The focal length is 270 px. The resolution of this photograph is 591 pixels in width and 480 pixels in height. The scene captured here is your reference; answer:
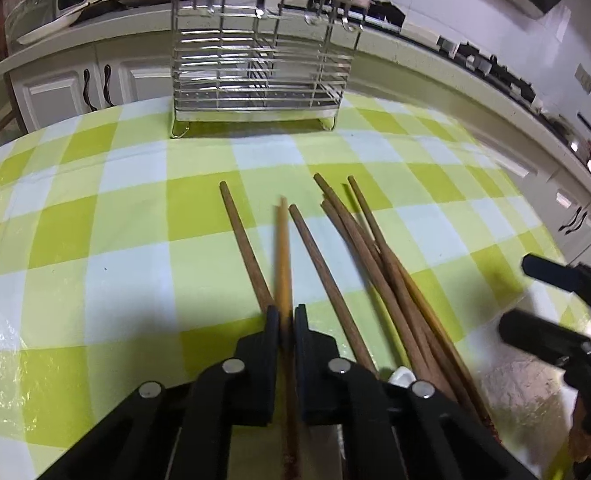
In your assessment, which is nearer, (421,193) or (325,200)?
(325,200)

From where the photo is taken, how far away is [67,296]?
0.378 ft

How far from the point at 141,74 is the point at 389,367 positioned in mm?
602

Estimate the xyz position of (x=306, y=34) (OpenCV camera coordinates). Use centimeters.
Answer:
(1.9, -31.5, 32.8)

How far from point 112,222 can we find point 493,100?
58.5 cm

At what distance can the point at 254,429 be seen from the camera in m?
0.102

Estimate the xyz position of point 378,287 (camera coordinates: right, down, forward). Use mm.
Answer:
(50, 29, 158)

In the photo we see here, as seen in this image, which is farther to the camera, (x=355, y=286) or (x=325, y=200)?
(x=325, y=200)

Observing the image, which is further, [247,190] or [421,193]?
[421,193]

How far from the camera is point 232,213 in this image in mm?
173

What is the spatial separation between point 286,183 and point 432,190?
0.482 feet

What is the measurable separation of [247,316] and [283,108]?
0.172 metres

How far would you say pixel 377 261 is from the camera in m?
0.169

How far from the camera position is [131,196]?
167mm

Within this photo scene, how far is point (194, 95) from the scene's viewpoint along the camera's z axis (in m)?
0.186

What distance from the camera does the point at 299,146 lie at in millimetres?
235

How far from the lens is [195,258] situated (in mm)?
150

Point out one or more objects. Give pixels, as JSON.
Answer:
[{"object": "wire utensil rack", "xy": [261, 69]}]
